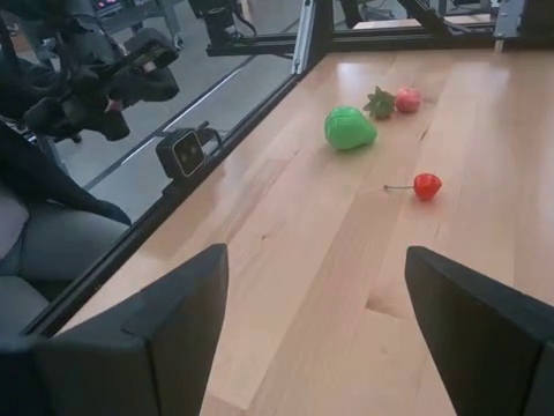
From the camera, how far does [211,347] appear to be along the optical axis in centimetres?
8.7

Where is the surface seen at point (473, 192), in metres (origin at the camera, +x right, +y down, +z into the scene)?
(0.187, -0.015, 0.350)

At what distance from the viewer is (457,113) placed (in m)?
0.47

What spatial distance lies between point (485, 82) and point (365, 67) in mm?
202

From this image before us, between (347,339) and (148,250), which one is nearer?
(347,339)

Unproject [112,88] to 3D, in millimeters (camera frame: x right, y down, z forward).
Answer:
(-179, -130, 408)

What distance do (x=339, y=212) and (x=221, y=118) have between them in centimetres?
239.9

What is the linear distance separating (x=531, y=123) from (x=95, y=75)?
1.595 ft

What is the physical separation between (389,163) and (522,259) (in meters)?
0.17

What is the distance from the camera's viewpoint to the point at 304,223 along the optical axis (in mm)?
362

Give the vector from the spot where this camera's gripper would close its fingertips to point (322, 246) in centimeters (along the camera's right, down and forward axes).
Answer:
(2.8, 1.7, 22.5)

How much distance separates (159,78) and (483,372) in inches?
16.54

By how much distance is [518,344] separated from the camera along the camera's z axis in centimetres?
6.3

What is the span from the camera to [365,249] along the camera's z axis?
322mm

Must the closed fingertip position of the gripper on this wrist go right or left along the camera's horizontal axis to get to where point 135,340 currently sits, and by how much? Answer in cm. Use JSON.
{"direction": "left", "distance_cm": 3.3}

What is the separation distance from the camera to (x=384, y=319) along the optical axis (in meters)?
0.27

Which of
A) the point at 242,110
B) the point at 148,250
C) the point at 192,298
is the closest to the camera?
the point at 192,298

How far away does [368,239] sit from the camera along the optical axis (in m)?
0.33

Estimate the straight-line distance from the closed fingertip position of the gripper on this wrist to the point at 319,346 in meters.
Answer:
0.17

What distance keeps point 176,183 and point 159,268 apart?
5.03 inches

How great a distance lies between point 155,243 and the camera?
387 mm

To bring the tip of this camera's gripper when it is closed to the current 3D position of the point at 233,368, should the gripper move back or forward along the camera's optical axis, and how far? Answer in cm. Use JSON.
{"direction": "forward", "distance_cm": 15.3}

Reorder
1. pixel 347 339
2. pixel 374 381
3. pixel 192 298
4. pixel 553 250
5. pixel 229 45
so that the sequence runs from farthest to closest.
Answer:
pixel 229 45
pixel 553 250
pixel 347 339
pixel 374 381
pixel 192 298

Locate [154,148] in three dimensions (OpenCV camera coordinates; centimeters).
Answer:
(-82.0, -39.7, 251.3)

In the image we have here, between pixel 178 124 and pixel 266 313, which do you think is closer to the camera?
pixel 266 313

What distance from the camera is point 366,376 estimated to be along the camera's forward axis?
0.24 m
